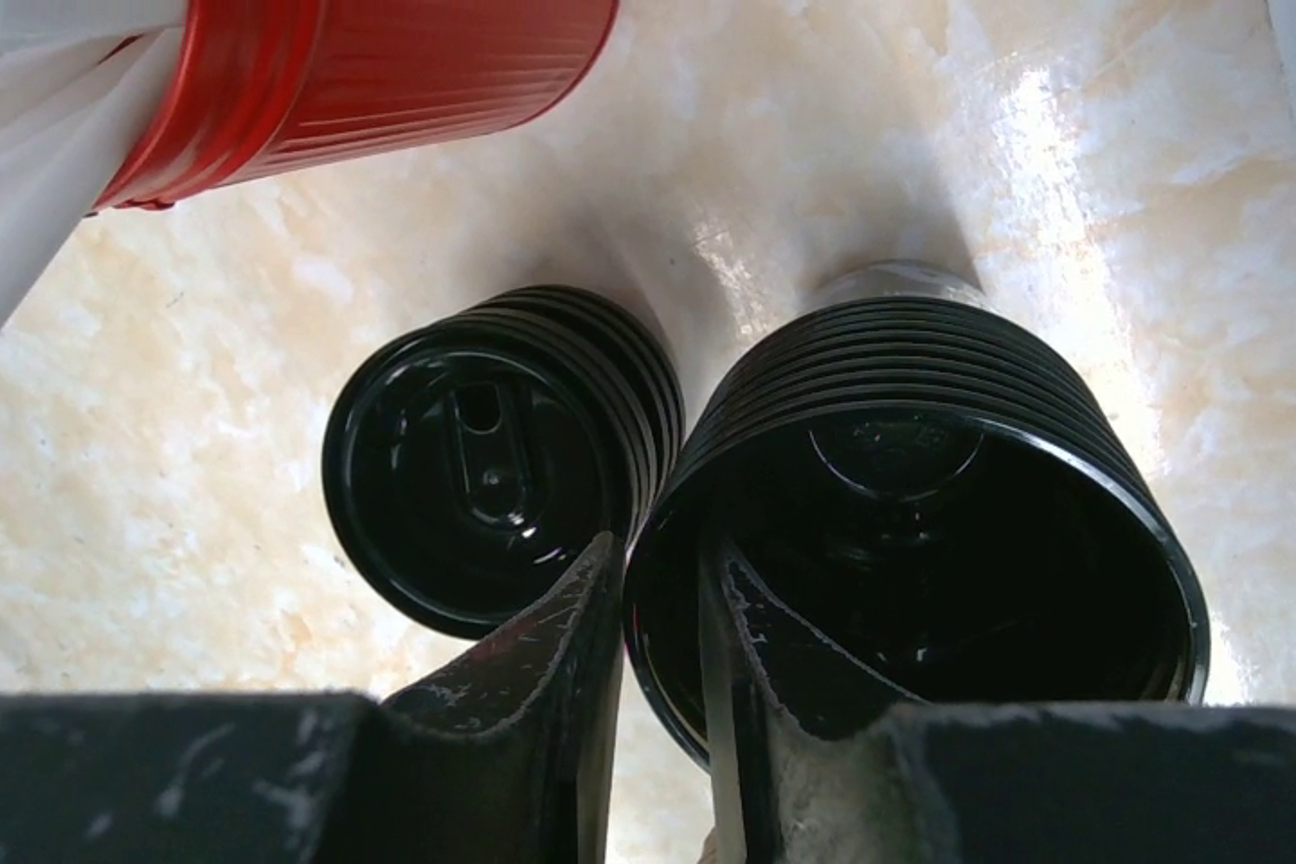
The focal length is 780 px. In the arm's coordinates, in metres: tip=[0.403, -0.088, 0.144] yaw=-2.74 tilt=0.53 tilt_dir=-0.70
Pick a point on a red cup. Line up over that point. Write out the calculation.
Red cup: at (319, 81)
Where the gripper would land: (662, 544)
Error right in the picture ~ -0.054 m
Error up in the picture ~ 0.082 m
Picture right, in the arm's axes = (cos(yaw), sin(yaw)) = (cos(-2.74), sin(-2.74)) = (-0.920, -0.391)
Picture up, in the arm's axes = (-sin(yaw), cos(yaw)) = (0.391, -0.920)
Move = error right * picture right + error up * picture up = -0.054 * (-0.920, -0.391) + 0.082 * (0.391, -0.920) = (0.082, -0.054) m
New position = tip + move = (0.403, -0.088) + (0.082, -0.054) = (0.485, -0.142) m
Length of the move = sqrt(0.082**2 + (-0.054)**2) = 0.098 m
Lined up already (within 0.02 m)? 0.098 >= 0.02, so no
